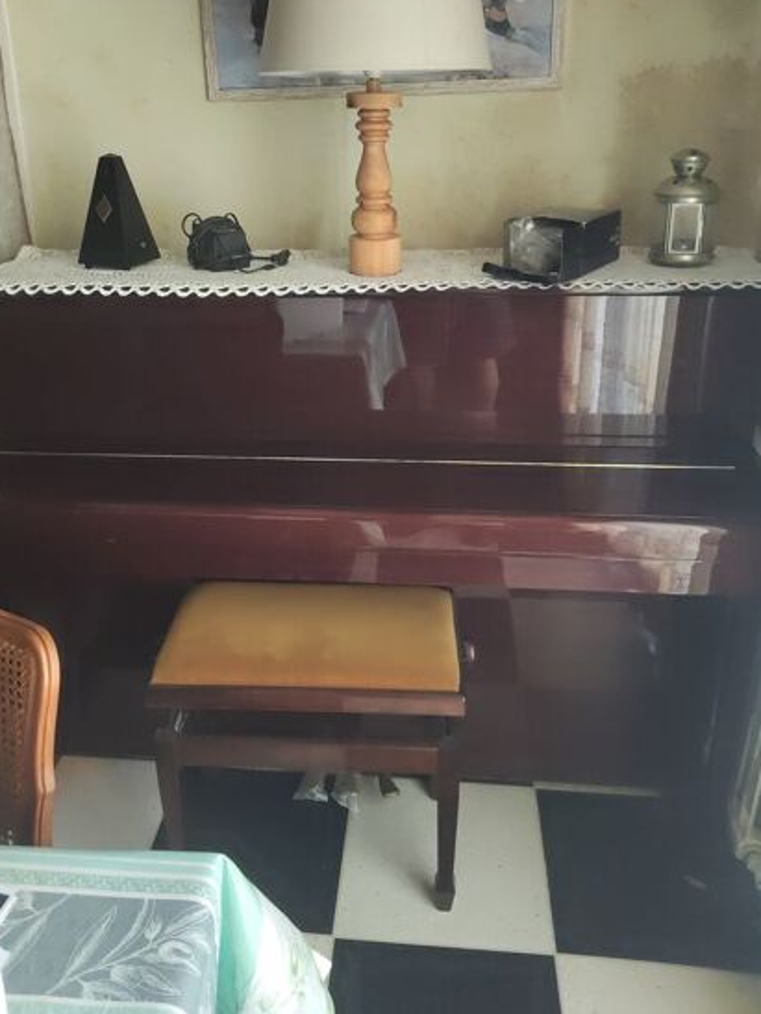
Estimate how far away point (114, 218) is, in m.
1.676
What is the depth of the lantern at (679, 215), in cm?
162.5
